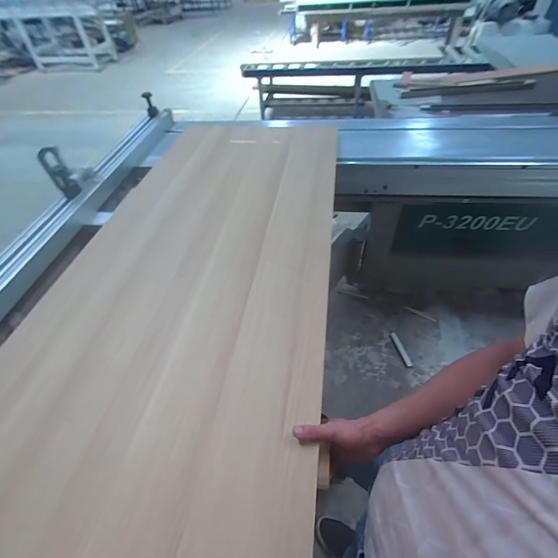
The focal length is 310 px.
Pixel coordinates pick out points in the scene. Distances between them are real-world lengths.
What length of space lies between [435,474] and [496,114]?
1.640 meters

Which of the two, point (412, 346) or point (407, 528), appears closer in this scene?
point (407, 528)

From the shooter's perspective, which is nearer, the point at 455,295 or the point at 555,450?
the point at 555,450

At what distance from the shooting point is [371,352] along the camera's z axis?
1598 millimetres

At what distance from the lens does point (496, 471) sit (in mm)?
242

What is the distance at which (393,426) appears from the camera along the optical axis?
0.488 m

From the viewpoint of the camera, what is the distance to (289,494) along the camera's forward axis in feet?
1.582

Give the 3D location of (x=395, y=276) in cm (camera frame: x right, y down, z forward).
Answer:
(64.9, -1.4, 169.3)

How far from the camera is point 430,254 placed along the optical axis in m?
1.548

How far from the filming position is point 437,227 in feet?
4.649

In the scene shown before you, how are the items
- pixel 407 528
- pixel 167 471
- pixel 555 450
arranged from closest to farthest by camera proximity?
pixel 555 450 → pixel 407 528 → pixel 167 471

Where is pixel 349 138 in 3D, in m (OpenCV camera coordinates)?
(0.303, -0.606, 1.297)

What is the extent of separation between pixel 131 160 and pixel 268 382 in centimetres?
129.0

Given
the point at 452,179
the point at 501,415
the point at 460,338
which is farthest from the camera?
the point at 460,338

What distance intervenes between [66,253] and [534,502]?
1.180 meters

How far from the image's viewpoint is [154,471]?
63.2cm

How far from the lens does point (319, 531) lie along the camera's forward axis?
1.113 metres

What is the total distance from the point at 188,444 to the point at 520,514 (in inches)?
23.28

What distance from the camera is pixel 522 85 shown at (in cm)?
156.7

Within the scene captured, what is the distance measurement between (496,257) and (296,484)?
1.517 metres

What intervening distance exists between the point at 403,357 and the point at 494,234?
0.720 m

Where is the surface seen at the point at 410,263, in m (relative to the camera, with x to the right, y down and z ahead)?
(0.699, -0.081, 1.619)

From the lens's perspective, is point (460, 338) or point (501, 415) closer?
point (501, 415)
